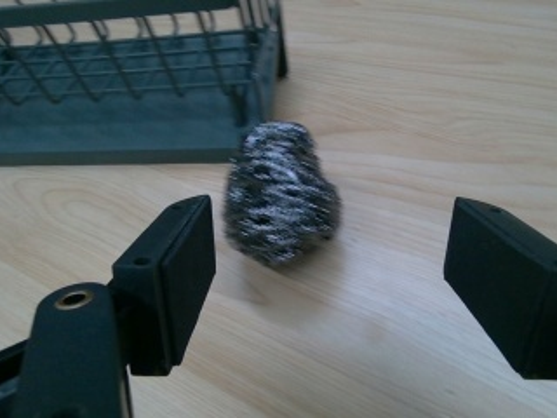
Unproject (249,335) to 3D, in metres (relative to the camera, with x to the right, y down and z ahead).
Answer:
(-0.013, 0.058, 0.175)

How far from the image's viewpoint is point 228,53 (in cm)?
26.5

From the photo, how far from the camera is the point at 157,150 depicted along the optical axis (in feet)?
0.797

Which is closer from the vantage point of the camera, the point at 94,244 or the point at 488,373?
the point at 488,373

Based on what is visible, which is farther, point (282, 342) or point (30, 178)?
point (30, 178)

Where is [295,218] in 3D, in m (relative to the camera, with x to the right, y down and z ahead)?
(0.007, 0.004, 0.160)

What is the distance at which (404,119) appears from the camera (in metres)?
0.242

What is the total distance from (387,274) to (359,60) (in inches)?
7.22

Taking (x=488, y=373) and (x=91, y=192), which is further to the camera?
(x=91, y=192)

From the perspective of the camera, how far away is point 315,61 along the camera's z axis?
298mm

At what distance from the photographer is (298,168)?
16.6cm

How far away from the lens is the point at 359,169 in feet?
0.732

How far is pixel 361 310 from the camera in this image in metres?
0.173

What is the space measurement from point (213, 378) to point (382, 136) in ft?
0.550

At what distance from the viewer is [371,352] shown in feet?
0.530

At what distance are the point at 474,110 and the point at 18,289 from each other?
0.289 meters

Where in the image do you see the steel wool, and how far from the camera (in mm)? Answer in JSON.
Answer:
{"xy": [281, 190], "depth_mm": 162}

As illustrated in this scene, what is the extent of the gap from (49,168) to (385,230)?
22.8 centimetres
